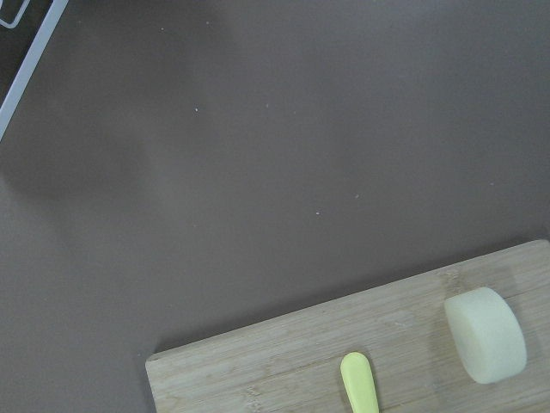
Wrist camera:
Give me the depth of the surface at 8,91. about 32.6 centimeters
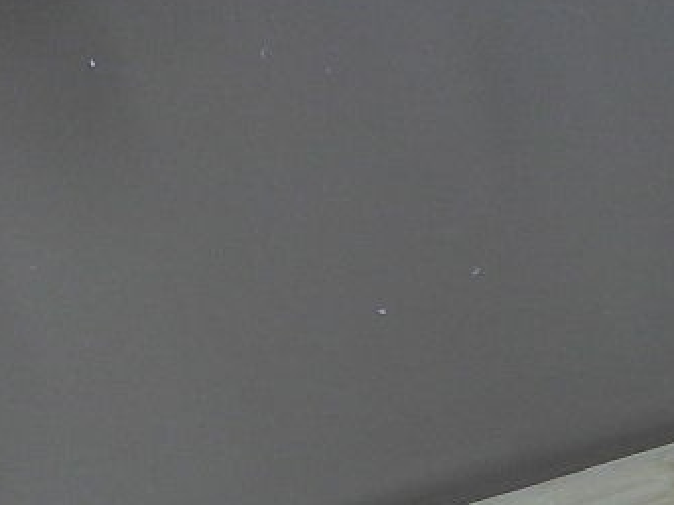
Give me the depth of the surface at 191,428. about 32.3 centimeters
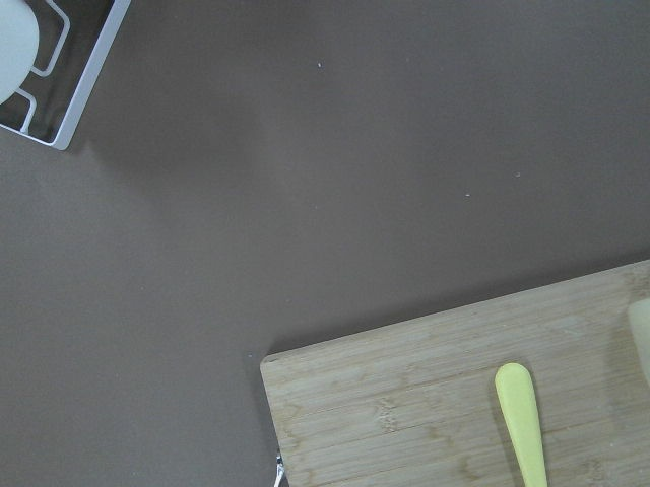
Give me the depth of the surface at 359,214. about 31.9 centimeters
